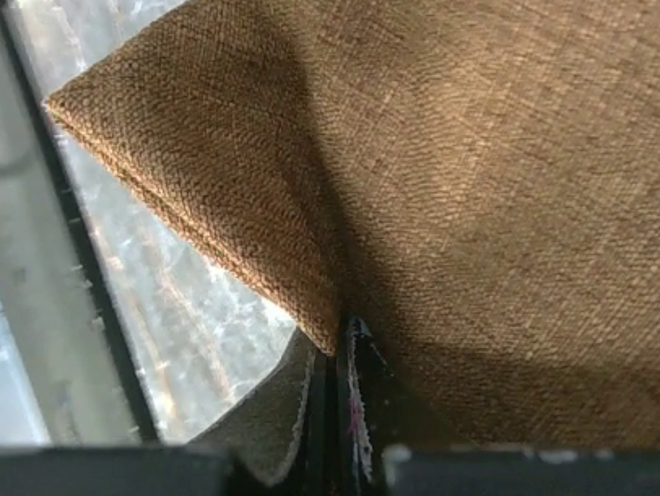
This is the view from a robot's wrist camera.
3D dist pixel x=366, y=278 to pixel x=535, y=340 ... 0.036m
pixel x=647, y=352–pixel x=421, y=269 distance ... 0.041m
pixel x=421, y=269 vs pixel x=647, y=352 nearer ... pixel x=647, y=352
